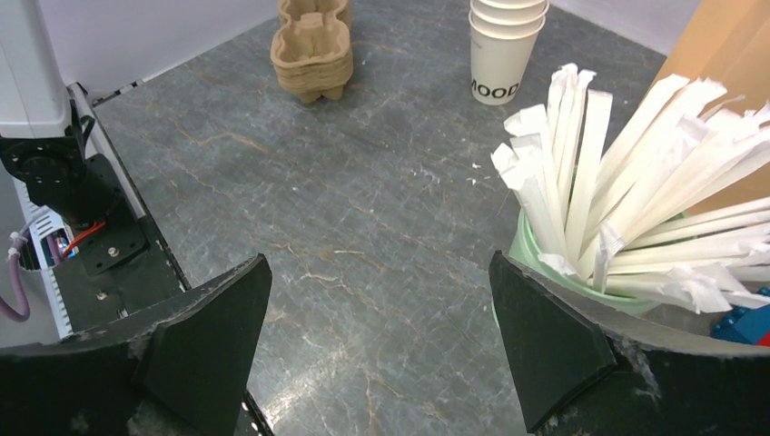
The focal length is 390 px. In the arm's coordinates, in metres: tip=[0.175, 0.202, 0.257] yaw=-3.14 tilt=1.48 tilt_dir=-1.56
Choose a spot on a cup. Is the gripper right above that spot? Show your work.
Cup: pixel (501, 52)
Spot straight below the gripper: (406, 390)
Error right in the image ≈ 0.127 m
Error up in the image ≈ 0.349 m
Image right, in the arm's axes = (cos(yaw), sin(yaw)) = (cos(-3.14), sin(-3.14)) = (-1.000, -0.002)
Image up, in the arm's axes = (-sin(yaw), cos(yaw)) = (0.002, -1.000)
Move = error right · image right + error up · image up = 0.127 · (-1.000, -0.002) + 0.349 · (0.002, -1.000) = (-0.126, -0.349) m
New position = tip + move = (0.175, 0.202) + (-0.126, -0.349) = (0.049, -0.147) m
Distance to move = √((-0.126)² + (-0.349)²) = 0.371 m
Lined up (within 0.02 m)? 0.371 ≥ 0.02, so no
